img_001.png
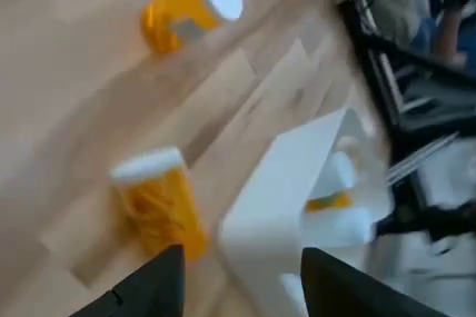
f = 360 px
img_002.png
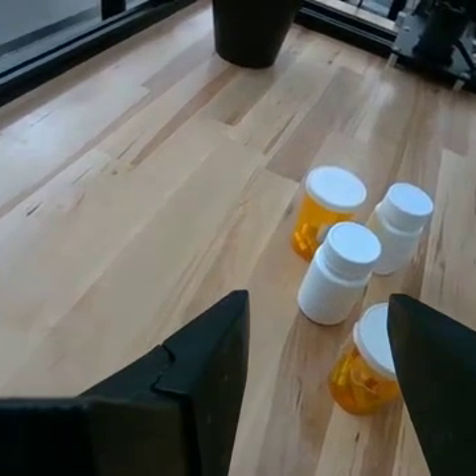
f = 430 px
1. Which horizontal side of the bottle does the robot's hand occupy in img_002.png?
left
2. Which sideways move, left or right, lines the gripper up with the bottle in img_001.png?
left
